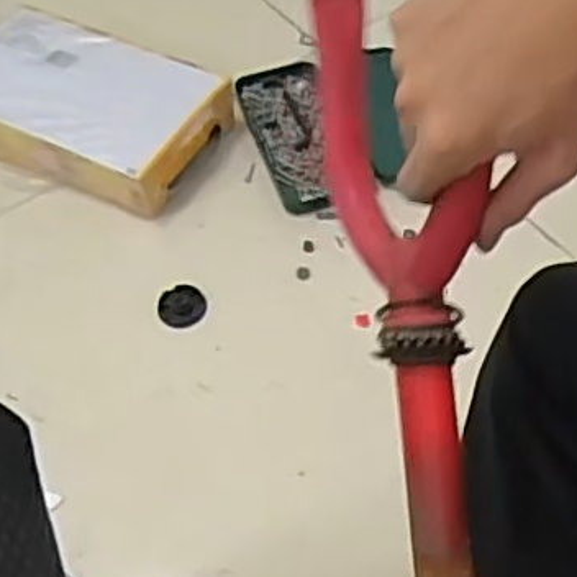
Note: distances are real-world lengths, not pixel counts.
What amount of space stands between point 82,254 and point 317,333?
1.005 feet

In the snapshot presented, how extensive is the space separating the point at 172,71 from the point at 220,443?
0.491 meters

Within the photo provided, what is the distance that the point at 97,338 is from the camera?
106.4cm

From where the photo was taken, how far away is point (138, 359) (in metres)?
1.050

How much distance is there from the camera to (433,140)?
1.243 feet

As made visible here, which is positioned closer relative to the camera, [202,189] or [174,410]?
[174,410]

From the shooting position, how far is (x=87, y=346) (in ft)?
3.471

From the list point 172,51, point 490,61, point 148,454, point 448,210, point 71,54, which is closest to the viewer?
point 490,61

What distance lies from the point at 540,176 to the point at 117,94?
870mm

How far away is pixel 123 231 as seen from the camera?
115.3cm

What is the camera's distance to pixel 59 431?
100.5cm

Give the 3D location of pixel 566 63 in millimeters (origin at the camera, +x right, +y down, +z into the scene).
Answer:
(110, -89, 367)

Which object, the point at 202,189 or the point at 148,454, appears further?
the point at 202,189

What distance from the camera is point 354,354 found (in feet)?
3.349

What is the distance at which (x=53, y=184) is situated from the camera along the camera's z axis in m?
1.195

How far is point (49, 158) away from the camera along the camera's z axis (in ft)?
3.829

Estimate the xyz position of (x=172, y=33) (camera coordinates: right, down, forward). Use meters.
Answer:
(-0.178, -0.392, 1.424)

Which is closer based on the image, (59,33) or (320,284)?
(320,284)

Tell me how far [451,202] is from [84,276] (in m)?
0.753

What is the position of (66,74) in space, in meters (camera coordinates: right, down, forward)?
(-0.287, -0.276, 1.199)

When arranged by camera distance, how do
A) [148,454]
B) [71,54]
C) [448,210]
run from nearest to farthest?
[448,210], [148,454], [71,54]

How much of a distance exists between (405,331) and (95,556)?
1.907 feet

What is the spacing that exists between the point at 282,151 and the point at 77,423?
439 millimetres
